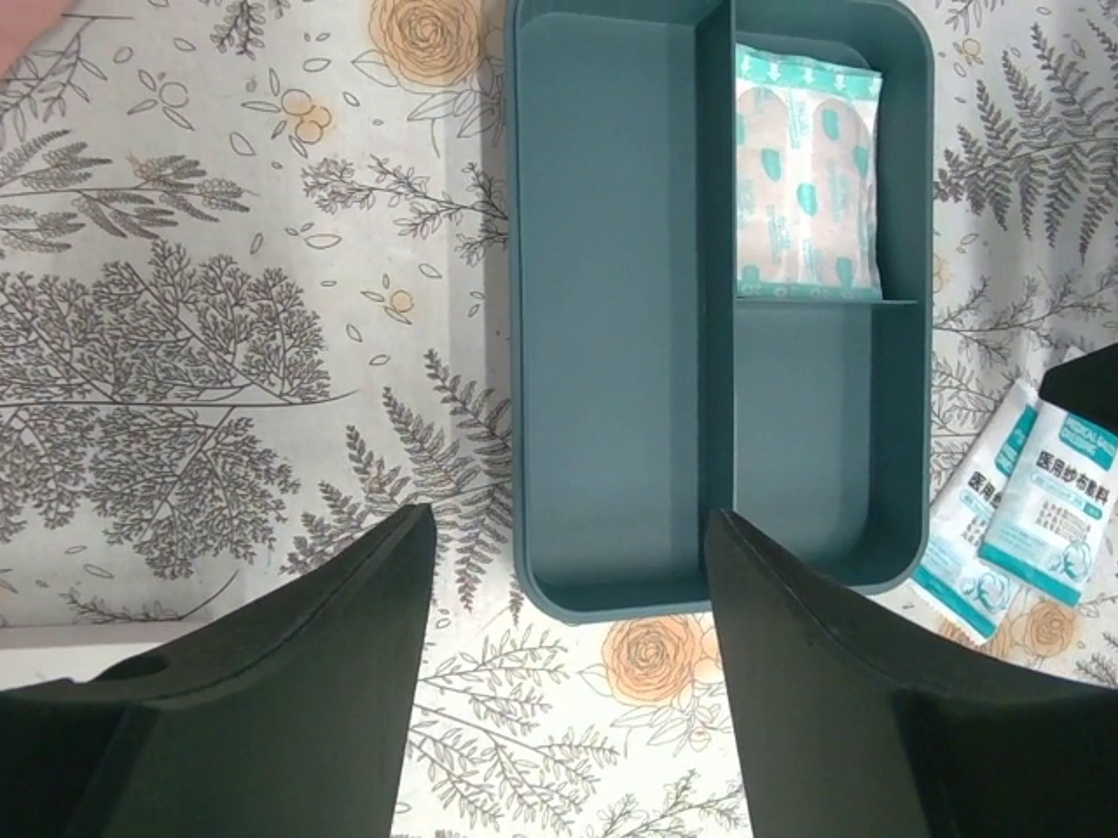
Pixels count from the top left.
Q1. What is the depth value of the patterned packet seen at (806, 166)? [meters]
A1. About 0.285 meters.

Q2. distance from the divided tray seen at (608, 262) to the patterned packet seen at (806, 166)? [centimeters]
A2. Close to 8.6 centimeters.

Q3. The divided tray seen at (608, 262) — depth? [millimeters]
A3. About 273 millimeters.

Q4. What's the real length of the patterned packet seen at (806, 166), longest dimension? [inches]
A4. It's 3.6 inches long.

